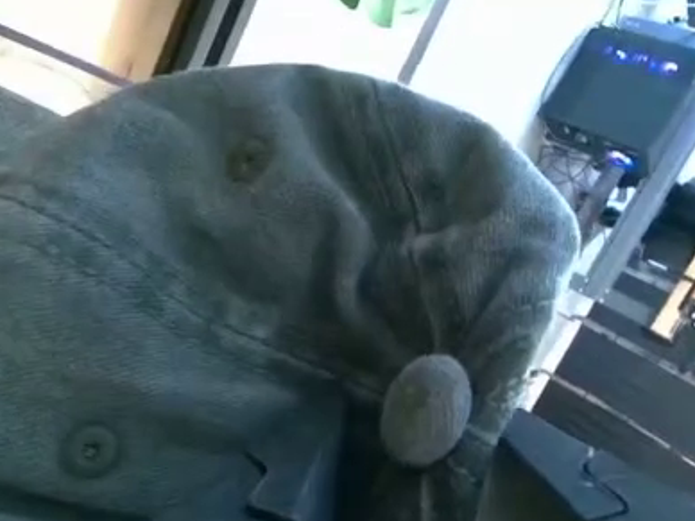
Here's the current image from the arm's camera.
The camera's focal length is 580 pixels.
Considering only the image's vertical axis, to reach the top button at pixel (429, 409), which way does the hat at pixel (126, 285) need to move?
down

In the frame, is the hat at pixel (126, 285) right or left of the jaws?
left

Left or right: which way does the hat at pixel (126, 285) travel to reach the top button at pixel (429, 409) in this shot?
right

